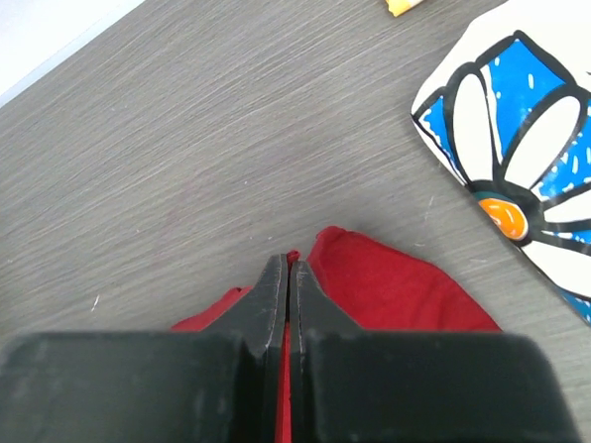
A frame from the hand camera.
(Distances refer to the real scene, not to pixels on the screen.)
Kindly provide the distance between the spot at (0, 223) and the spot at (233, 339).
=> about 66.8 cm
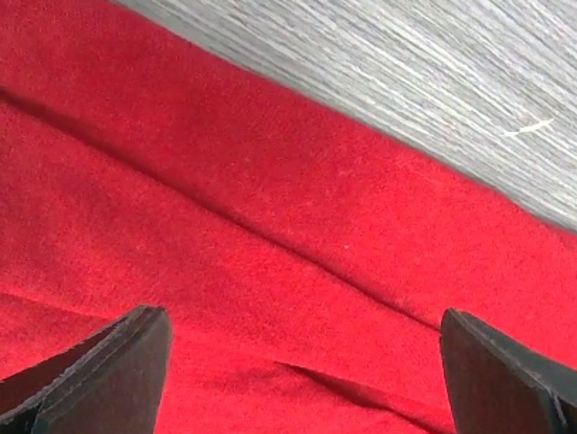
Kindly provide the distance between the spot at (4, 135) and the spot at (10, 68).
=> about 1.9 cm
